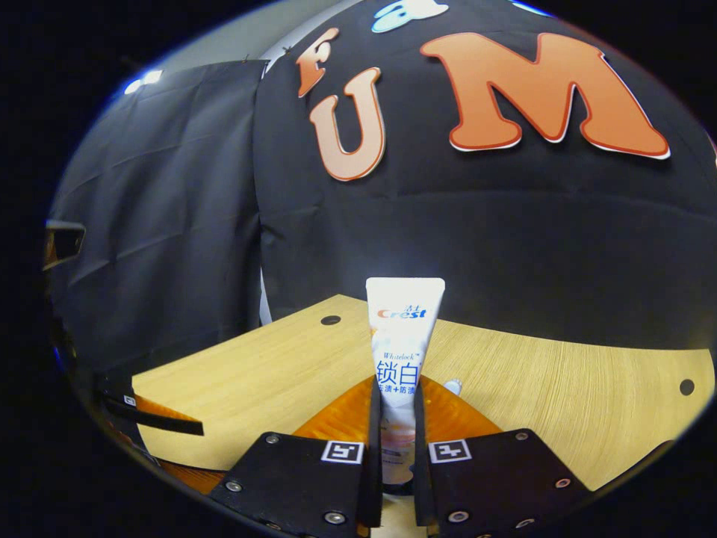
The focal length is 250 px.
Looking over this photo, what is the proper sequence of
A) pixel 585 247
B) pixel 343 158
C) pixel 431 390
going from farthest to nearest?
pixel 343 158 → pixel 585 247 → pixel 431 390

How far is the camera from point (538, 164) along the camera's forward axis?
28.4 cm

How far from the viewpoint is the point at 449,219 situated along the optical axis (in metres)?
0.459

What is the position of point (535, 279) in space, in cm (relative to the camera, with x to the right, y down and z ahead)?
(33.4, 2.2, 36.6)

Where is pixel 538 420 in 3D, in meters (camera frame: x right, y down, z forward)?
(0.246, 0.249, 0.202)

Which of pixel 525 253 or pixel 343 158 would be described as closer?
pixel 525 253

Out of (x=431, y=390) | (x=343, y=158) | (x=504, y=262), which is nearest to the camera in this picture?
(x=431, y=390)

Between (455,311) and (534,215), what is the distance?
30.4 centimetres

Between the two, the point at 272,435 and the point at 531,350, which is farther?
the point at 531,350

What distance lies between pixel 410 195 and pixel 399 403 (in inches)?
19.28

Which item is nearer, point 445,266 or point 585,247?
point 585,247

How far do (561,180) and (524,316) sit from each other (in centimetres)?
31.8

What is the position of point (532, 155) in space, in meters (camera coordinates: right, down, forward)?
(0.285, -0.226, 0.285)

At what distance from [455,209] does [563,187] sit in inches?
8.85

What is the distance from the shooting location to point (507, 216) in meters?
0.368

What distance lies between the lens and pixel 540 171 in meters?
0.286

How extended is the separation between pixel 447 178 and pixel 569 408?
0.527 m

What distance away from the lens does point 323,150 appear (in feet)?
2.188

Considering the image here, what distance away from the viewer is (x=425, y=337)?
12.4 centimetres

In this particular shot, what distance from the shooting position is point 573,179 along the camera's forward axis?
0.800 ft

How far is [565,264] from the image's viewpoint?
308 mm

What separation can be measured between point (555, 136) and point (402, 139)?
33.0 centimetres

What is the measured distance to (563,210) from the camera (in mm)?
282
